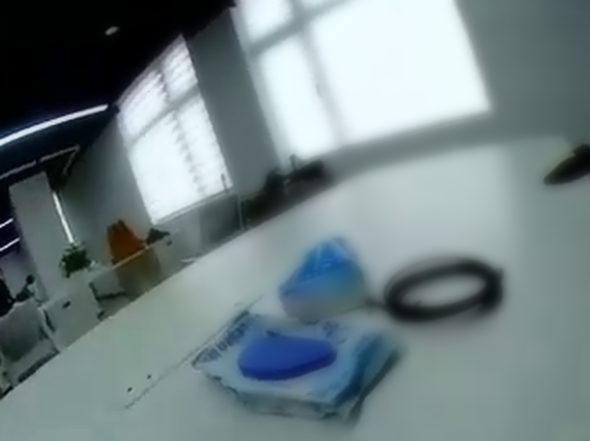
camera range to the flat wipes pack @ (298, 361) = 31.2 cm
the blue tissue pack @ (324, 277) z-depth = 42.1 cm
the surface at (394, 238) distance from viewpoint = 62.9 cm
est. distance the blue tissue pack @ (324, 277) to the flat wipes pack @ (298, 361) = 12.9 cm
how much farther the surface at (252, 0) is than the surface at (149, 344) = 228.9 cm
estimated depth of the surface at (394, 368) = 27.6 cm
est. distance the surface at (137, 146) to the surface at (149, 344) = 432.1 cm
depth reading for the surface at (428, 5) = 206.4 cm
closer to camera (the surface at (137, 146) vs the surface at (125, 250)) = The surface at (125, 250)
